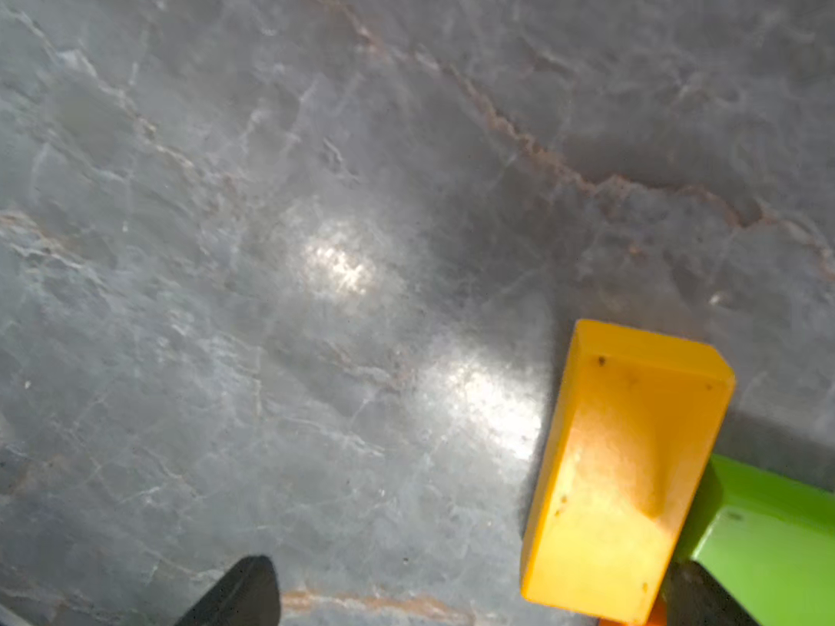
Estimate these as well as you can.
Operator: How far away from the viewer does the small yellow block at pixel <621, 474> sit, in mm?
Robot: 102 mm.
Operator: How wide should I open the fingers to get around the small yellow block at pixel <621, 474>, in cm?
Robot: 3.0 cm.
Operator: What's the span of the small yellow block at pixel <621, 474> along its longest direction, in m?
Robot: 0.061 m.
